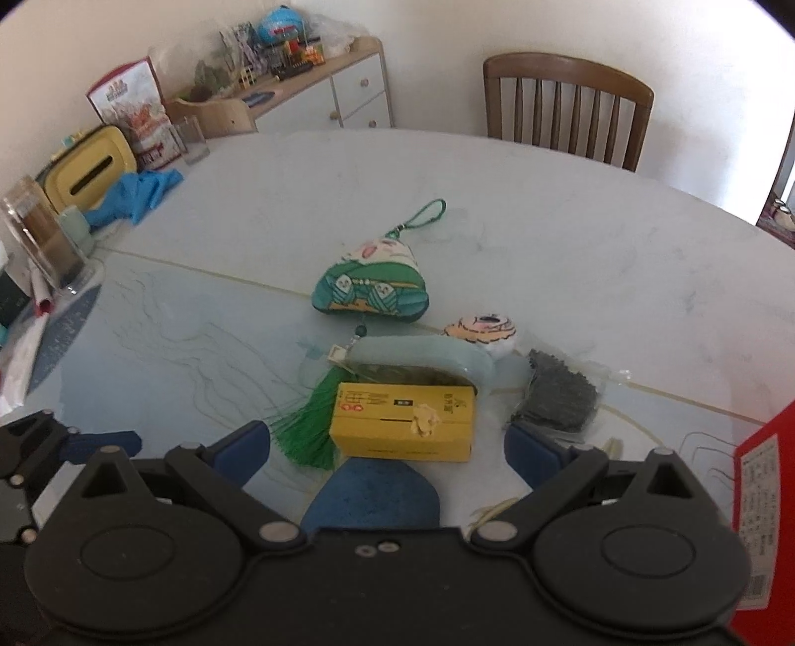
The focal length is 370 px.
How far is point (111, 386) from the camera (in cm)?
25.7
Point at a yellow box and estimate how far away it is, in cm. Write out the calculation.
Location: (379, 420)
Opposite edges: (332, 419), (472, 424)
Span in pixels = √((472 - 332)² + (424 - 419)²) = 140 px
Actual span ≈ 7.0 cm
Depth = focal length · actual span / span in pixels = 370 · 7.0 / 140 = 18.5 cm
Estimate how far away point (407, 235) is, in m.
0.309
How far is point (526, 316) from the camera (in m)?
0.241
